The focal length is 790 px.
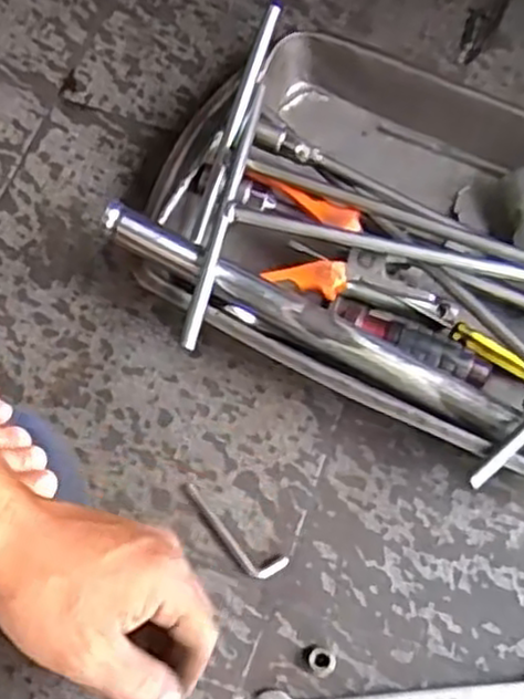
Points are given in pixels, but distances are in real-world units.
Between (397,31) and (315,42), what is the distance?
0.327 ft

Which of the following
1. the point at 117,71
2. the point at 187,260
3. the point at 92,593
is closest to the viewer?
the point at 92,593

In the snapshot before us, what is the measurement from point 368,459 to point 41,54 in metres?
0.42

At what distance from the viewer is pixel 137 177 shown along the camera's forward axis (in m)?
0.60

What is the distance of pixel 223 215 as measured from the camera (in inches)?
19.82

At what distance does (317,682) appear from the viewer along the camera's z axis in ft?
1.51

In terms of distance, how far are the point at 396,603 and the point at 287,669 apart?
0.08 meters

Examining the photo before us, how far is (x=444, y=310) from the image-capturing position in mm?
539

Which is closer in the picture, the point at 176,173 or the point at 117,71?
the point at 176,173

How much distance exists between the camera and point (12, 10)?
2.176 ft

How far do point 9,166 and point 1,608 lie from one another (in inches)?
14.70

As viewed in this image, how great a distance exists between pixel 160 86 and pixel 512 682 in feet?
1.62

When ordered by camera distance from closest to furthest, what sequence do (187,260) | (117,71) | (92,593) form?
(92,593) < (187,260) < (117,71)

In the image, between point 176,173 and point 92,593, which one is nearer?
point 92,593

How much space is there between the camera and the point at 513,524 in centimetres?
49.5

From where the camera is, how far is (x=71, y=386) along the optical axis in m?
0.54

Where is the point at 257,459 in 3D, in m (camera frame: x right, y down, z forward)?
(-0.003, 0.073, 0.515)

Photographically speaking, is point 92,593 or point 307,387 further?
point 307,387

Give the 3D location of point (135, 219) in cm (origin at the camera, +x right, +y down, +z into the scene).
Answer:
(-8.1, -8.2, 50.6)

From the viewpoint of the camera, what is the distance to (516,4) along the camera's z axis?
642mm

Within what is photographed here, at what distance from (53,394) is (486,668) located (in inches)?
12.88

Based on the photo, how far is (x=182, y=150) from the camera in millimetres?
549

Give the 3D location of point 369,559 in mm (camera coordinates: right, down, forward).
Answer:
(68, 132, 491)
